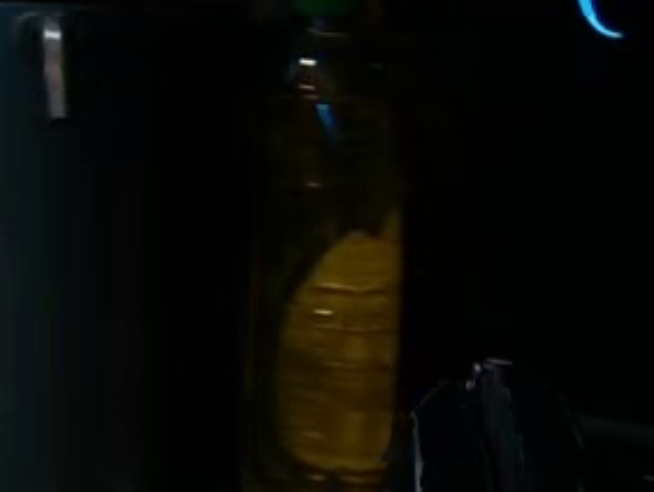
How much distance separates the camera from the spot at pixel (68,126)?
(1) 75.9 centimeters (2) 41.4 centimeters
(2)
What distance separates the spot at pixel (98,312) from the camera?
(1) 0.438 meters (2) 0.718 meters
(1)
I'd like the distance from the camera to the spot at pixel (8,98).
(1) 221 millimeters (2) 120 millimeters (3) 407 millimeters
(3)
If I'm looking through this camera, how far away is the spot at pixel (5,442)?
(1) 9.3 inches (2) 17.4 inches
(2)
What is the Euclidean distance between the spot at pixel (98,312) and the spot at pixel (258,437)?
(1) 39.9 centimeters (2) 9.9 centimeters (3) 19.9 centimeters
(2)
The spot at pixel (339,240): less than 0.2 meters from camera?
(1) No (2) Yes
(1)
